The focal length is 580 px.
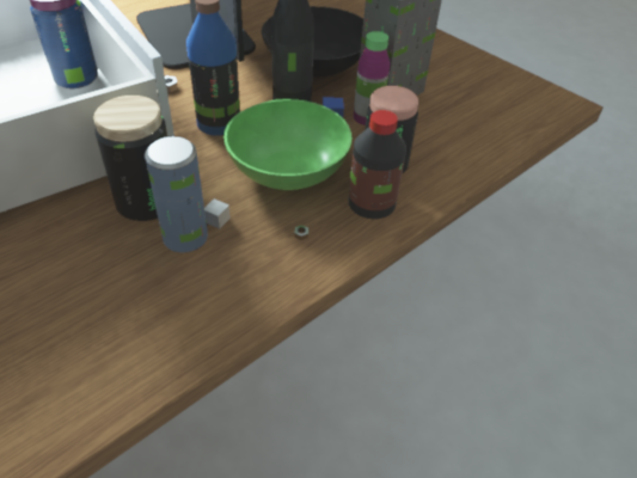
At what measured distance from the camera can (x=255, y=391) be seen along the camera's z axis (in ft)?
4.769

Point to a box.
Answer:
(405, 24)

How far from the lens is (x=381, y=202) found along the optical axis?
714 millimetres

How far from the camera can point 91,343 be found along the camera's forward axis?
0.590m

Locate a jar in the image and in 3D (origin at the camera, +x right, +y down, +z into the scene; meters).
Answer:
(63, 35), at (-0.363, -0.290, 0.813)

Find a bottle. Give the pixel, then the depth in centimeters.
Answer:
[213,68], 76.3 centimeters

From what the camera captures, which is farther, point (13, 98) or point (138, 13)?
point (138, 13)

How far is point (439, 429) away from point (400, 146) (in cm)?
94.1

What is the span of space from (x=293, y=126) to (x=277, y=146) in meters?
0.037

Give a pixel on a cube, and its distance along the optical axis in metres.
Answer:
(216, 213), 0.698 metres

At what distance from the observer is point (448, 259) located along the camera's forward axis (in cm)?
178.6

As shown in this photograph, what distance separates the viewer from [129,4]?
1.126 m

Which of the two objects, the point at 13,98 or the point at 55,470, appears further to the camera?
the point at 13,98

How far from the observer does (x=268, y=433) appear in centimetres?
138.1

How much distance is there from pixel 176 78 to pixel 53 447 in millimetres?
622

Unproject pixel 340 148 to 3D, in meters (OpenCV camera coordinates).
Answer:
(0.029, -0.121, 0.783)

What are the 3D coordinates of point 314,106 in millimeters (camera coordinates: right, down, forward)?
(-5, -184, 807)

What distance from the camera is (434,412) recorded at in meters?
1.438

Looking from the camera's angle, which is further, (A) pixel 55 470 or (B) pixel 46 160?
(B) pixel 46 160

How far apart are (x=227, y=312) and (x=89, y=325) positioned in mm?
145

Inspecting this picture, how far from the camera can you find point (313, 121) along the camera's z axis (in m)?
0.817
